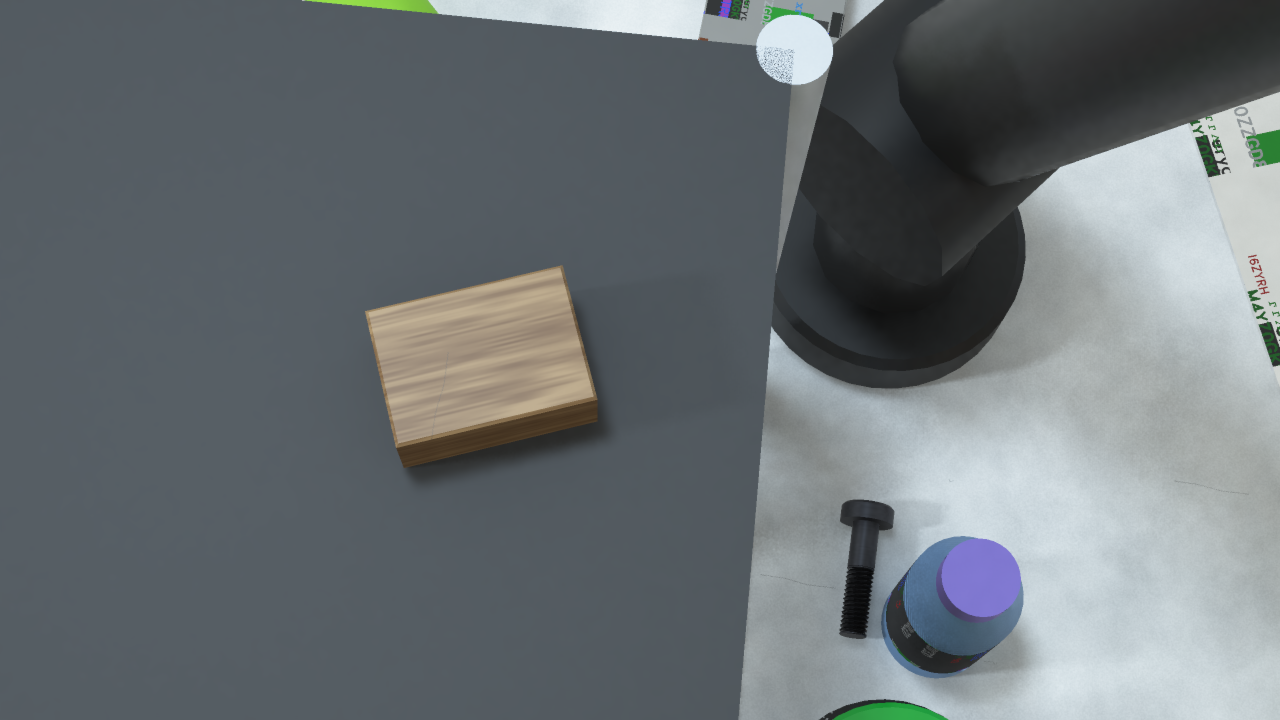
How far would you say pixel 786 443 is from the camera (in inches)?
33.98

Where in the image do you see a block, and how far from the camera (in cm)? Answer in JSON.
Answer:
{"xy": [482, 366], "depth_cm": 50.2}

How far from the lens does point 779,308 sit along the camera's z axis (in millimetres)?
848

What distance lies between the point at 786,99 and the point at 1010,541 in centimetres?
35.8

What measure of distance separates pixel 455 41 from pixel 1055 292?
0.414 metres

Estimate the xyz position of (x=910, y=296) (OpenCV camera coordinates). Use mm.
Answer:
(114, -27, 826)

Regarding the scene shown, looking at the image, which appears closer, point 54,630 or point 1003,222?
point 54,630

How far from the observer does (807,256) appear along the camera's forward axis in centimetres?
85.2

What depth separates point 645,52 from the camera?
21.83 inches

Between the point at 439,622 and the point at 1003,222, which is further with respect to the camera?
the point at 1003,222

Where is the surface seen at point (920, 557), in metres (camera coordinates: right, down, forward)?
(0.111, 0.078, 0.772)

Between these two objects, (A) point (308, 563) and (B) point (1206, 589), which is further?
(B) point (1206, 589)

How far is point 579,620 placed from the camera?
506 mm

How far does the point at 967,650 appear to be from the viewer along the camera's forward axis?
2.501 feet

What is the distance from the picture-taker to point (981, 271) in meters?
0.852

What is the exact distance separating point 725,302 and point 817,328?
314mm

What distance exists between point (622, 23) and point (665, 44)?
37.3cm

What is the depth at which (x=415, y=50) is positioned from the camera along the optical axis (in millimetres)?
553
